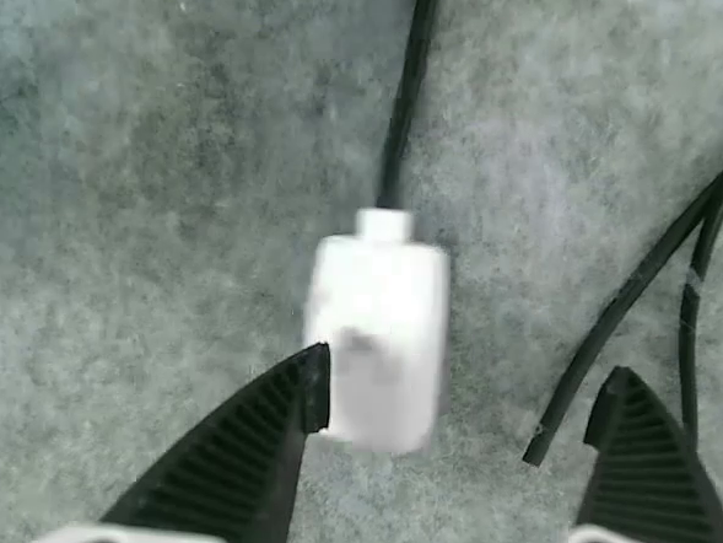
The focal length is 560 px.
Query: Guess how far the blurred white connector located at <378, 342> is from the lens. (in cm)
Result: ~14.5 cm.
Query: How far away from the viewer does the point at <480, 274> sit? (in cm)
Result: ~15.6 cm.
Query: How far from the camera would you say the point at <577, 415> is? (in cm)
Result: ~16.7 cm.
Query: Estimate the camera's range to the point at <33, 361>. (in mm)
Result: ~153 mm.
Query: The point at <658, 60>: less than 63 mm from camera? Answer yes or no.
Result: No.
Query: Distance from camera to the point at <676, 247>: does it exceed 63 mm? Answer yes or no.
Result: Yes.
